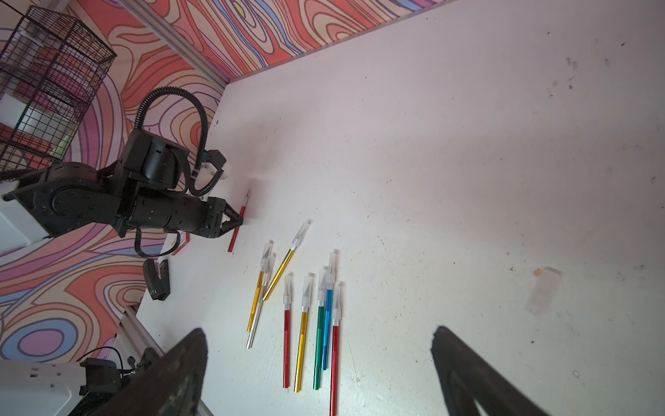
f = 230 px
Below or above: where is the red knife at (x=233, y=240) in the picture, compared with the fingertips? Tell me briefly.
In the picture, the red knife at (x=233, y=240) is above the fingertips.
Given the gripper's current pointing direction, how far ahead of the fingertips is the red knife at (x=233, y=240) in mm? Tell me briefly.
355 mm from the fingertips.
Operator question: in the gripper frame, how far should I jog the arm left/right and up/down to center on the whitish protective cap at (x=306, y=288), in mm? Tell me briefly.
It's 25 mm left and 176 mm down.
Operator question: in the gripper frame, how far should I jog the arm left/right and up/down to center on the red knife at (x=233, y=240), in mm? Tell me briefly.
It's 192 mm left and 194 mm down.
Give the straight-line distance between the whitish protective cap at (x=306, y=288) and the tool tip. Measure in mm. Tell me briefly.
About 272 mm from the whitish protective cap at (x=306, y=288).
